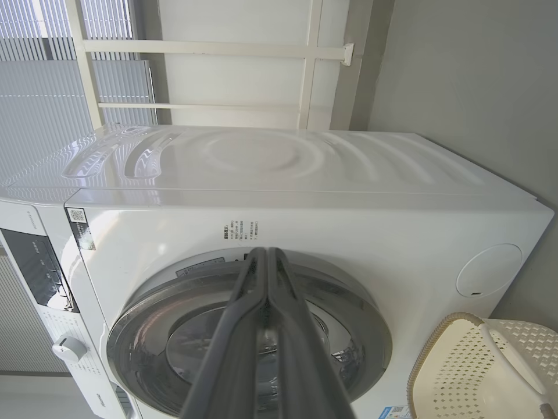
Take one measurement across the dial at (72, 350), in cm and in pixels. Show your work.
Physical size: about 4.9 cm
Edge pixels: (59, 339), (80, 358)
Size in pixels = sqrt((80 - 59)^2 + (358 - 339)^2) = 28 px
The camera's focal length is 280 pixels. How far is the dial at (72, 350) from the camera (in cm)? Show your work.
Distance from the camera = focal length * physical size / size in pixels = 280 * 4.9 / 28 = 49.0 cm
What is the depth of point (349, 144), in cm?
57.9
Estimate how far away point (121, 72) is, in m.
0.979
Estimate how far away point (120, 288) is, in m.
0.414
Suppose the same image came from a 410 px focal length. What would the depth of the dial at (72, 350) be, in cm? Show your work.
Distance from the camera = focal length * physical size / size in pixels = 410 * 4.9 / 28 = 71.8 cm
